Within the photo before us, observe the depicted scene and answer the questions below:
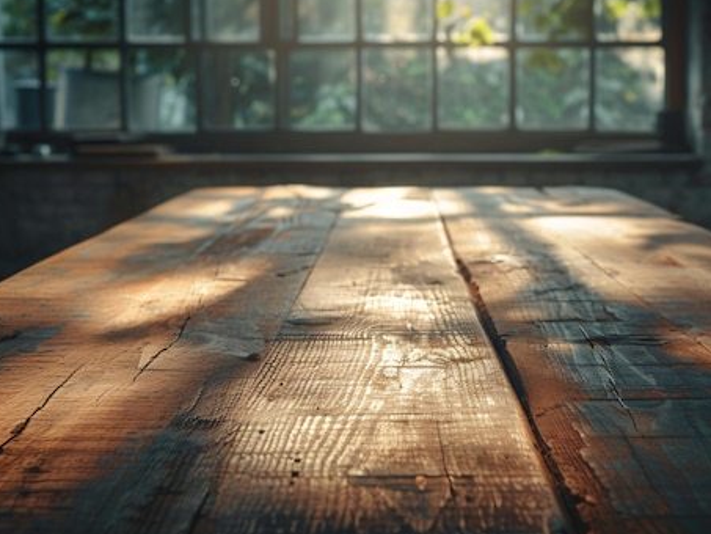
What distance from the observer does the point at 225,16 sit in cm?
534

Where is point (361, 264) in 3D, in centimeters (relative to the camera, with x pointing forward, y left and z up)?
(170, -1, 0)

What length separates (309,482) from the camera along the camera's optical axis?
28.7 inches

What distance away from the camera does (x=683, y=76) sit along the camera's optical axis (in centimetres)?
516

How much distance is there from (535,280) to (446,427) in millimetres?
708

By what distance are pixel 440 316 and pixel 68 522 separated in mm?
677

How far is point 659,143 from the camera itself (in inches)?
200

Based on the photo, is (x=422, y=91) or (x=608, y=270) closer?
(x=608, y=270)

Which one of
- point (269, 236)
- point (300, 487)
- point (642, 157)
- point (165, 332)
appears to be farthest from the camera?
point (642, 157)

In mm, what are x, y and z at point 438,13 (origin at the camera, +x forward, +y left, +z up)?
(5234, -404, 1233)

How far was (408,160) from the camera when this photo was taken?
4.98 meters

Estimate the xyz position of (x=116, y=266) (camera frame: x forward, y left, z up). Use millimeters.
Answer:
(1697, 371, 1)

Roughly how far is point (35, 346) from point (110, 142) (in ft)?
13.4

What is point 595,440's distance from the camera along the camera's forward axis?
0.81 m

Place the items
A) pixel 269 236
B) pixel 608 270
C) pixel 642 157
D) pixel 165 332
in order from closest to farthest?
pixel 165 332 < pixel 608 270 < pixel 269 236 < pixel 642 157

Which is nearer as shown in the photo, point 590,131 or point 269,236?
point 269,236

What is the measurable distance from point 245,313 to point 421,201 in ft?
4.67

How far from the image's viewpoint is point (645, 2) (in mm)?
5203

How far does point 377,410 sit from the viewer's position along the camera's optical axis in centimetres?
89

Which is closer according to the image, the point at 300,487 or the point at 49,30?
the point at 300,487

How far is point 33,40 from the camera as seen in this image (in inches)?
210

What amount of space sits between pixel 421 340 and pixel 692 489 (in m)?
0.48

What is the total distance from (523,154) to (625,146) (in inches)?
19.3
